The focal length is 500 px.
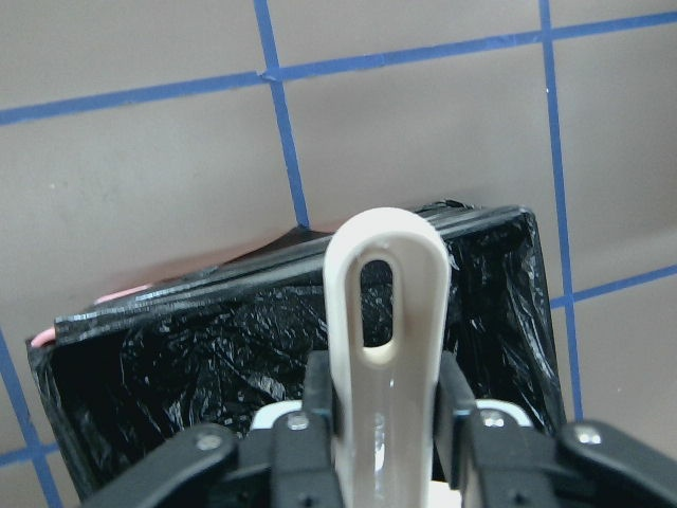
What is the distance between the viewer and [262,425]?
0.115 m

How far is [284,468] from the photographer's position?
0.282 ft

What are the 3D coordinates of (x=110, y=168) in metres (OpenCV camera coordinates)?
(-0.172, -0.061, 0.359)

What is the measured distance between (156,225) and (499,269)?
25.6cm

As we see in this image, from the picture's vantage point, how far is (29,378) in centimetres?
36.8

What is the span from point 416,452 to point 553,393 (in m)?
0.232

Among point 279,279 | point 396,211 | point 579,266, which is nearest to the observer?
point 396,211

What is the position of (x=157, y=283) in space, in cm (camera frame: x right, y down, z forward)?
(-14.4, 2.3, 37.5)

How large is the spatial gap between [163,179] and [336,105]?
0.144 meters

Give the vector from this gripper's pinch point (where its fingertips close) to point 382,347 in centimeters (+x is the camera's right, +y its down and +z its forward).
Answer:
(-0.1, -1.1, -1.4)

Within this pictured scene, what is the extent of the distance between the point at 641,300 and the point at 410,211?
0.890 feet

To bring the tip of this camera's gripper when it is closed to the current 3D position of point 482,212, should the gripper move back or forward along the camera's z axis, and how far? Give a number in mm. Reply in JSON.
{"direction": "forward", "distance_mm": 182}

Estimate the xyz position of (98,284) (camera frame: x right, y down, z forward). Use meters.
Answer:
(-0.185, 0.023, 0.369)

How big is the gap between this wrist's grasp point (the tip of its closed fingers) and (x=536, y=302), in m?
0.214

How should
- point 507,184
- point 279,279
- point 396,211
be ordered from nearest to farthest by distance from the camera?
point 396,211 < point 279,279 < point 507,184

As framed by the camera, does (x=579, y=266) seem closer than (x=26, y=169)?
No

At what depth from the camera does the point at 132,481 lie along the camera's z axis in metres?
0.089

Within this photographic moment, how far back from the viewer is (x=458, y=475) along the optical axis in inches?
4.71

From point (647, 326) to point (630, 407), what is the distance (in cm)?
8.9

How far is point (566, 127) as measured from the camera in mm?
444

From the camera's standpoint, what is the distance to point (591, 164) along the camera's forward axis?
457 millimetres

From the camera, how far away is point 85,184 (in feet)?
1.169

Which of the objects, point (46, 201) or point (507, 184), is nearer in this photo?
point (46, 201)

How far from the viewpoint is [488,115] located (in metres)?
0.422

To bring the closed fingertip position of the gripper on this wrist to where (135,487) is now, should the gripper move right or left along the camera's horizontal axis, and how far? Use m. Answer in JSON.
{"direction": "left", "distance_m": 0.049}

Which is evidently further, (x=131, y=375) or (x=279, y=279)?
(x=131, y=375)

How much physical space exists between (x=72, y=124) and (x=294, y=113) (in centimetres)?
15.8
